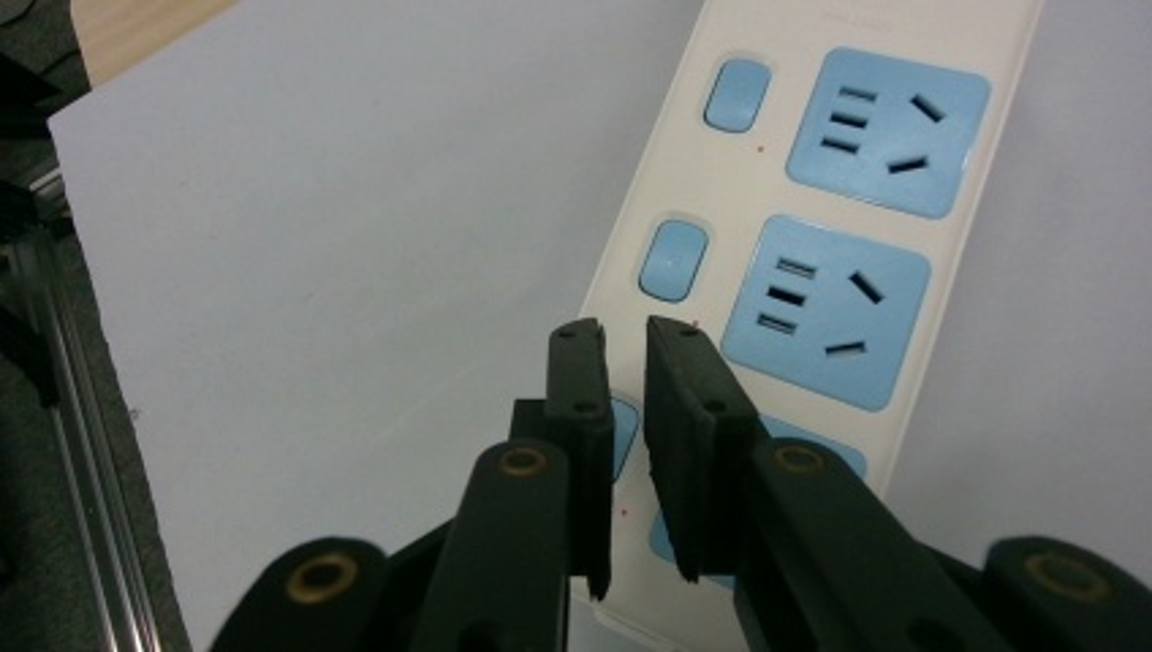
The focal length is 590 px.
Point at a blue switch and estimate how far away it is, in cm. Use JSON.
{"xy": [745, 74], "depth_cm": 13.5}
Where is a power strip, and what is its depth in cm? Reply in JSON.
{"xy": [789, 237], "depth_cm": 12.6}
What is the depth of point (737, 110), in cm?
13.4
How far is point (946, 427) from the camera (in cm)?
13.9
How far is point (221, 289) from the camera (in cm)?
18.9
